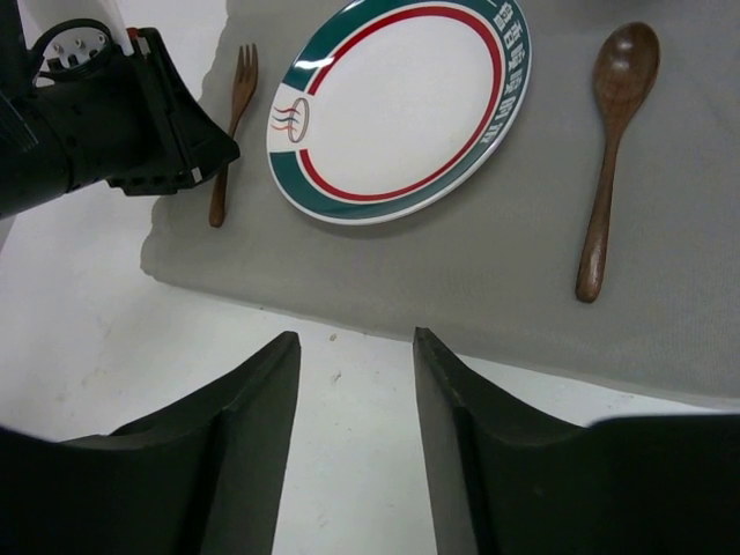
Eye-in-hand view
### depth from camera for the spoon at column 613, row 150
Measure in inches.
Depth: 10 inches.

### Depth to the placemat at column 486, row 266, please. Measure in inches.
About 10 inches.

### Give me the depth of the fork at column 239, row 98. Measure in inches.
Estimated at 16 inches.

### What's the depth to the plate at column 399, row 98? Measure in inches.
13 inches from the camera.

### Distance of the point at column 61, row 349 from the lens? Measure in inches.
The camera is 18 inches from the point at column 61, row 349.

